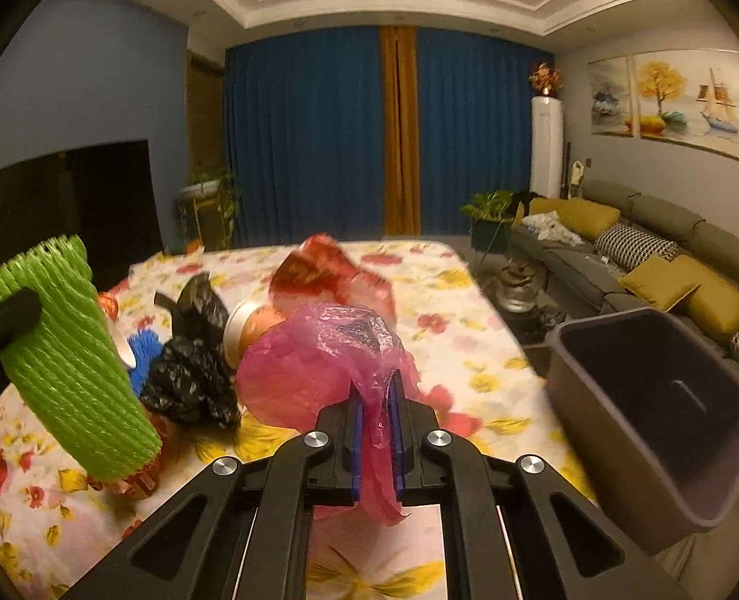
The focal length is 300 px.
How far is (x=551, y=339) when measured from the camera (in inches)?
8.49

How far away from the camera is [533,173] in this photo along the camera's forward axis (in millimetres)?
2642

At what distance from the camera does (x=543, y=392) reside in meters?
0.230

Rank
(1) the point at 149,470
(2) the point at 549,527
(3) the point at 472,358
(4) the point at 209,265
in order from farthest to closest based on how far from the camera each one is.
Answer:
(4) the point at 209,265 → (3) the point at 472,358 → (1) the point at 149,470 → (2) the point at 549,527

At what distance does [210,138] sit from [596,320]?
3.204 m

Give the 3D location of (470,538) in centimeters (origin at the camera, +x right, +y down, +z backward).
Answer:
(1.9, 4.6, -4.2)

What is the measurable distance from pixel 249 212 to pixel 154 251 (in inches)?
63.83

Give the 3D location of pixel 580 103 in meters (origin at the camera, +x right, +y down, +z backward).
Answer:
(2.128, -2.035, -2.000)

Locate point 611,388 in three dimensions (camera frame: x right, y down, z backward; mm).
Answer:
(297, 106, -270)

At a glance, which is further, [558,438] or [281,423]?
[558,438]

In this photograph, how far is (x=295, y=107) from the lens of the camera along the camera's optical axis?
2.523 m

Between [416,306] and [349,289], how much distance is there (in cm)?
11.3

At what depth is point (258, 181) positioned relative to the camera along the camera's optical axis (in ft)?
9.286

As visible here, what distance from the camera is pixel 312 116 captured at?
2579mm

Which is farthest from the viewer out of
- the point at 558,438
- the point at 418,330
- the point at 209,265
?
the point at 209,265

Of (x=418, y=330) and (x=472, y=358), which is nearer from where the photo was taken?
(x=472, y=358)

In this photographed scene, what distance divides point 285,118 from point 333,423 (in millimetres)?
3224

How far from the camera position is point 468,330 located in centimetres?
33.1

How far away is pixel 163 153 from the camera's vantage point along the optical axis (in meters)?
1.610

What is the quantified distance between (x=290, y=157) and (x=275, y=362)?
3.102m

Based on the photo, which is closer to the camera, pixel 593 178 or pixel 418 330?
pixel 418 330

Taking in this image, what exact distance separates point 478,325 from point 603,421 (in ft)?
0.679

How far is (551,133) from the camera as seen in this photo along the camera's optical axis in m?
2.281
